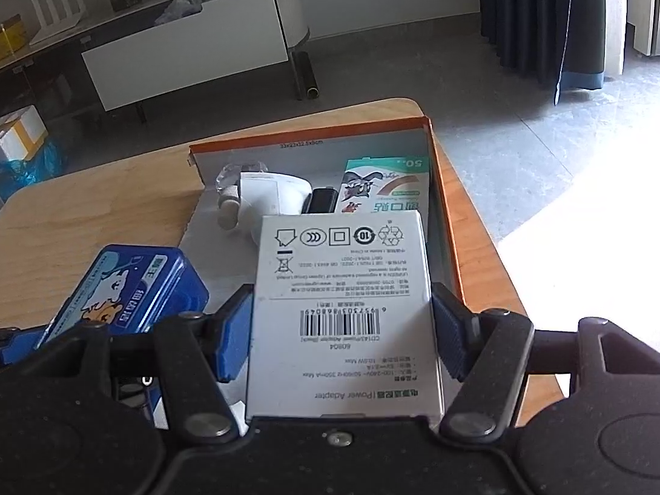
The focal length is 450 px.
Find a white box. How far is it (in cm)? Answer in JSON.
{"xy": [347, 307], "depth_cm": 11.5}
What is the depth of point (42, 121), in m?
1.309
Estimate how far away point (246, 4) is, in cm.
111.8
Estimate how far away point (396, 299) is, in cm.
11.5
